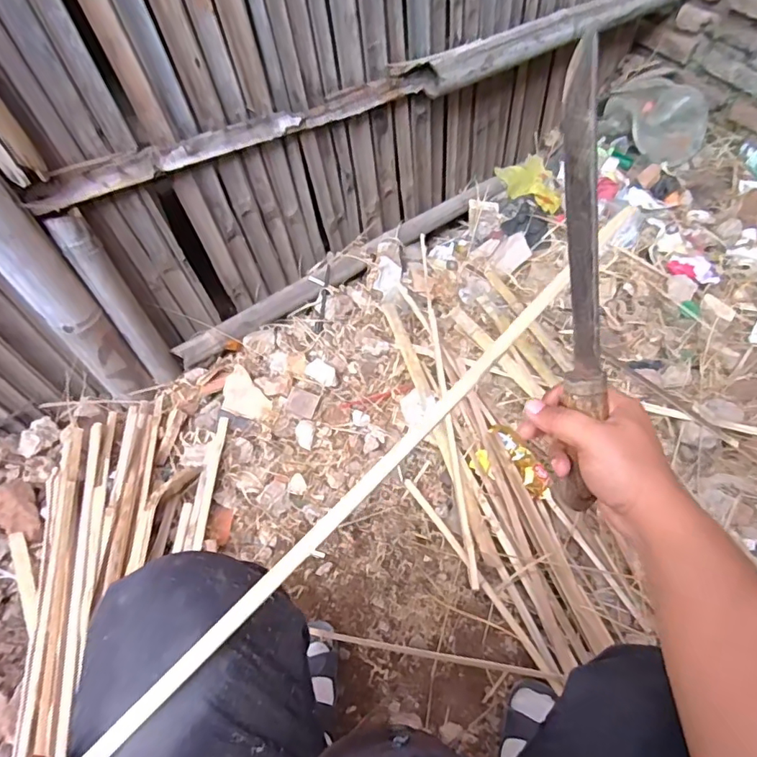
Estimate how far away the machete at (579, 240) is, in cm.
37.5
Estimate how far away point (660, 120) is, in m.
1.26
